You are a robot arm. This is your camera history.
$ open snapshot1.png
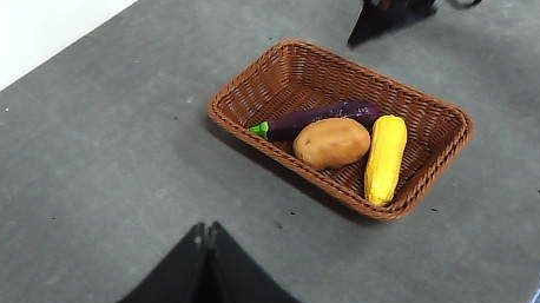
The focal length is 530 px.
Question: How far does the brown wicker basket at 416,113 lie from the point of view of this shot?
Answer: roughly 27.2 in

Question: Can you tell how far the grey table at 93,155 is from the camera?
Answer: roughly 30.2 in

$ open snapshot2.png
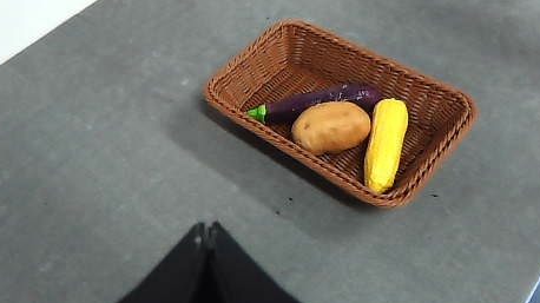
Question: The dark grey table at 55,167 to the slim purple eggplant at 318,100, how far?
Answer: roughly 14.1 in

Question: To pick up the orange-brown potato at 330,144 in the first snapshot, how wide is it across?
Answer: roughly 2.5 in

